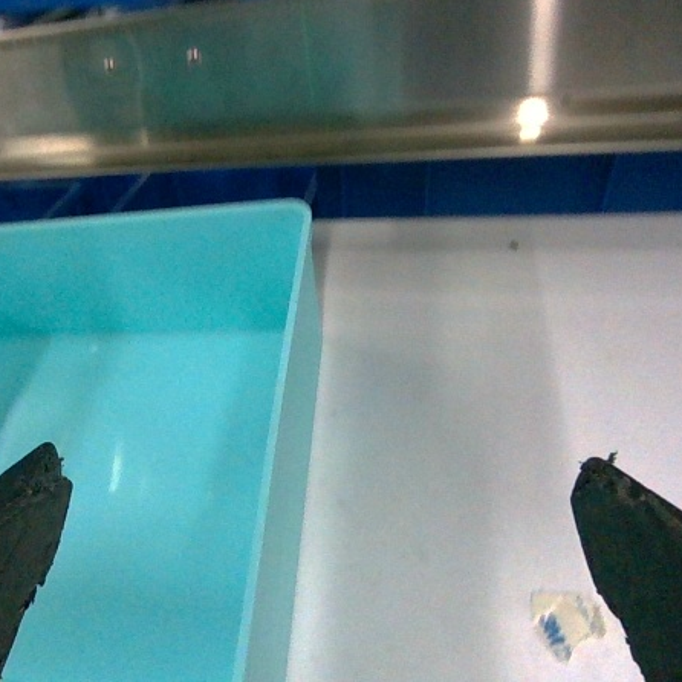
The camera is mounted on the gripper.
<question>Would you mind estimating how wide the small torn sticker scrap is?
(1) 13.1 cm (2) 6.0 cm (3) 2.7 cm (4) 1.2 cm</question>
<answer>(3)</answer>
